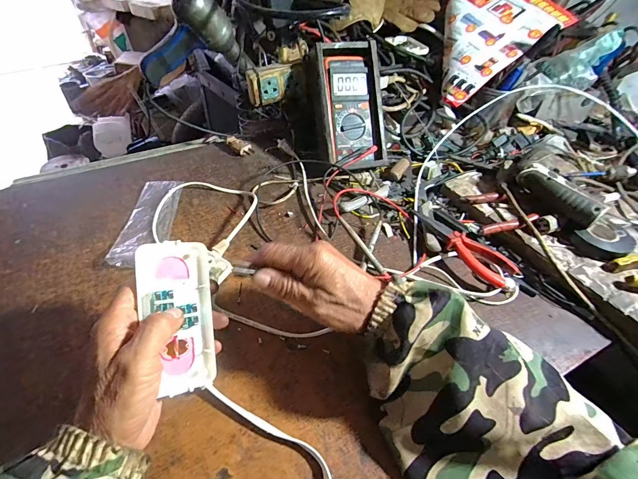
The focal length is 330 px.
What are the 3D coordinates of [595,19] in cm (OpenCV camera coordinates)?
(69.6, -55.7, 86.5)

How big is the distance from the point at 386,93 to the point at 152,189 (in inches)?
18.68

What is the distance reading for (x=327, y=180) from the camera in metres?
0.546

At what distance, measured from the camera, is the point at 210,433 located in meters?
0.300

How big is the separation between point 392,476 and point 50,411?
12.43 inches

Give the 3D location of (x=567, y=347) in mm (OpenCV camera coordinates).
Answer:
(285, 124, 401)

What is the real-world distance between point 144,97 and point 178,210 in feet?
5.260

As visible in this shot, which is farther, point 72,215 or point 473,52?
point 473,52

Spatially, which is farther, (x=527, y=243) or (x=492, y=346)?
(x=527, y=243)

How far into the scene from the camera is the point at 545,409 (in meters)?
0.275

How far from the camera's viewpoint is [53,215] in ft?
1.526

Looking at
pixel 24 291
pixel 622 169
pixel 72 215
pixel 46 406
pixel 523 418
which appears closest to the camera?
pixel 523 418

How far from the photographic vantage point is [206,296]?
1.001 feet

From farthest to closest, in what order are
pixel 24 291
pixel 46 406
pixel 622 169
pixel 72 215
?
1. pixel 622 169
2. pixel 72 215
3. pixel 24 291
4. pixel 46 406

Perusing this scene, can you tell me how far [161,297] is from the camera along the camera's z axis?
276 millimetres

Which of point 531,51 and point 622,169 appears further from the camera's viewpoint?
point 531,51

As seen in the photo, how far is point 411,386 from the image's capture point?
0.301 meters

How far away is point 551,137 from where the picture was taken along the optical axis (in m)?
0.665

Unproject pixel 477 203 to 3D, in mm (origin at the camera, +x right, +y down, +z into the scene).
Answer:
(242, -56, 522)

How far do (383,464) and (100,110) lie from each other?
228.4 cm

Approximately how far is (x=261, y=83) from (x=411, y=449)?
1.780ft

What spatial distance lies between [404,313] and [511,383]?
10.0 cm

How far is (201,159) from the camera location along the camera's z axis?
59.6 cm
